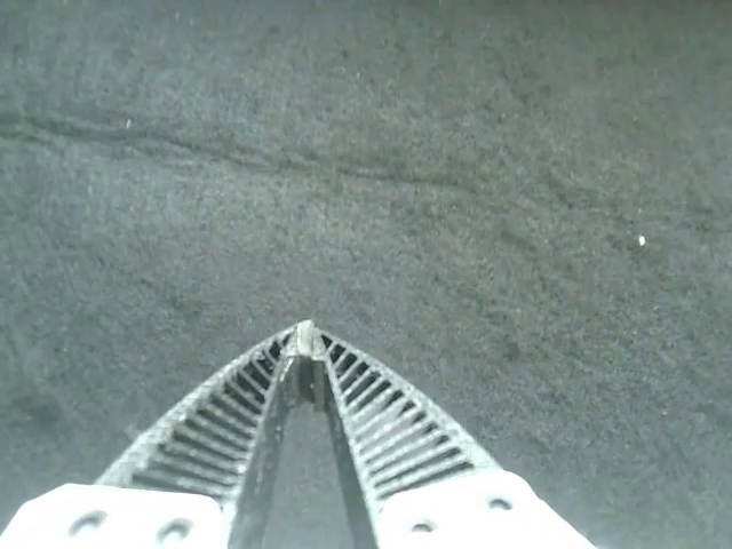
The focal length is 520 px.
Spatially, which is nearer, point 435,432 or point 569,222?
point 435,432

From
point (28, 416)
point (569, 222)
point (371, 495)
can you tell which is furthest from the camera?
point (569, 222)

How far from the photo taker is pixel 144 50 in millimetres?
182

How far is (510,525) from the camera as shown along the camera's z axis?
0.07m

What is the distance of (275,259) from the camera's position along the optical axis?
0.544ft

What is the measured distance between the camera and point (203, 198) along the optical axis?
0.551 feet

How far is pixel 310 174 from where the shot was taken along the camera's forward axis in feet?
0.59

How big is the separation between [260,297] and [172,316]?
2.6 centimetres

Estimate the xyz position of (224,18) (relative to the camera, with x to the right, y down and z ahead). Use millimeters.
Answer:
(-48, -91, 194)

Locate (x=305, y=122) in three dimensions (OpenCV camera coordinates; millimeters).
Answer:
(-17, -51, 185)

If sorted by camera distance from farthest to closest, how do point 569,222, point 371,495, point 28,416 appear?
point 569,222 → point 28,416 → point 371,495

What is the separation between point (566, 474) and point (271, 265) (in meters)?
0.11

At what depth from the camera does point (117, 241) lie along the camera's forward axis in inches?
6.22

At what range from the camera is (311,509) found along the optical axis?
0.473ft

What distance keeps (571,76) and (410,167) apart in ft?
0.29

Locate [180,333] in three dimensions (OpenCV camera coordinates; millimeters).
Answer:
(-51, 20, 153)

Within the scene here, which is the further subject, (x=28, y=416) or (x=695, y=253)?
(x=695, y=253)

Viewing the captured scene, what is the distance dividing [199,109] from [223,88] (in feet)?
0.04

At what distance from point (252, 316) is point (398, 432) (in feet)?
0.26

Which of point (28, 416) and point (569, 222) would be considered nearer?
point (28, 416)

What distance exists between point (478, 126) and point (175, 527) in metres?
0.17

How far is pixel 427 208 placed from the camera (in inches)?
7.22

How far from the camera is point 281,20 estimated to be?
0.20 metres
